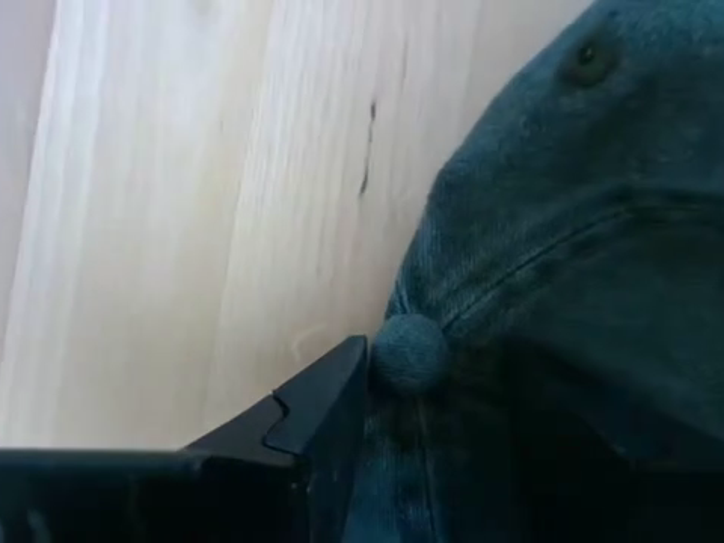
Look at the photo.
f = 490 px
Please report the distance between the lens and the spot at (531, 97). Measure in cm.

9.0cm

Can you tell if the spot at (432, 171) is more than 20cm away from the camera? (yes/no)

No

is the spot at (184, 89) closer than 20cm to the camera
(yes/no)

Yes

